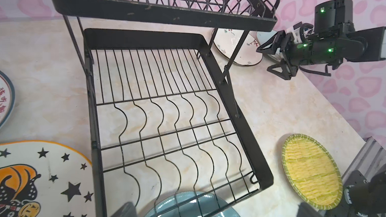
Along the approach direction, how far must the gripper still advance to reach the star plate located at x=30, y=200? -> About 0.109 m.
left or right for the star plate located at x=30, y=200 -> From what I can see, left.
